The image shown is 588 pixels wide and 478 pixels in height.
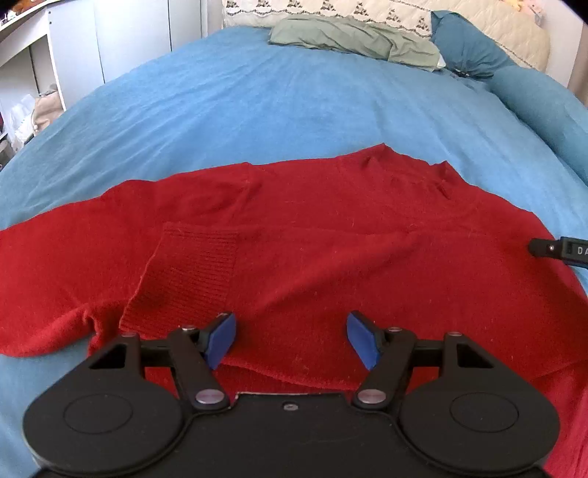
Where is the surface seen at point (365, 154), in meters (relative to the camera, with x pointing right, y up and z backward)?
(0.071, 0.101, -0.252)

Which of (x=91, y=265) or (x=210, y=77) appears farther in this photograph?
(x=210, y=77)

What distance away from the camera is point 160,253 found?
0.501 ft

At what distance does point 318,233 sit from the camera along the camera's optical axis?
0.18m

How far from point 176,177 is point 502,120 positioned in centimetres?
76.2

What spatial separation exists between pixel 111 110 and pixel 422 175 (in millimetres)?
446

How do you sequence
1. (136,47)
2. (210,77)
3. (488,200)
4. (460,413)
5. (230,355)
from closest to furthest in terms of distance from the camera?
(460,413) < (230,355) < (488,200) < (210,77) < (136,47)

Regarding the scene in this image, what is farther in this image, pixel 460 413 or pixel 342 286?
pixel 342 286

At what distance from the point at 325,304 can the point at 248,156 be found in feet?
0.55

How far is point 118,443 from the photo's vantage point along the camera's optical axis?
0.04m

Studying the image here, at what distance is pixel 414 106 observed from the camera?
0.41m

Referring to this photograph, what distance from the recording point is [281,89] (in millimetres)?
383

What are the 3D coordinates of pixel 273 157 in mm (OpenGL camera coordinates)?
(-19, 95, -250)

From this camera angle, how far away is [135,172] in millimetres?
224

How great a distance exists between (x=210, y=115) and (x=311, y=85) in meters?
0.21

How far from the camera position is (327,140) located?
28.2 centimetres

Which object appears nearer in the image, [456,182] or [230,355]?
[230,355]

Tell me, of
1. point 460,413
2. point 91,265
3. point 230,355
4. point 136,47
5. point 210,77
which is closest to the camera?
point 460,413

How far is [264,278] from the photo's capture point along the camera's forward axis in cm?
15.6

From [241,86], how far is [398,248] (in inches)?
14.99

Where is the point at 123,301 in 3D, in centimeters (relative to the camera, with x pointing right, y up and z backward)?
(-10.2, -2.7, -14.0)

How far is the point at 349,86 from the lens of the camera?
16.88 inches

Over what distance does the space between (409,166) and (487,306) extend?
166mm
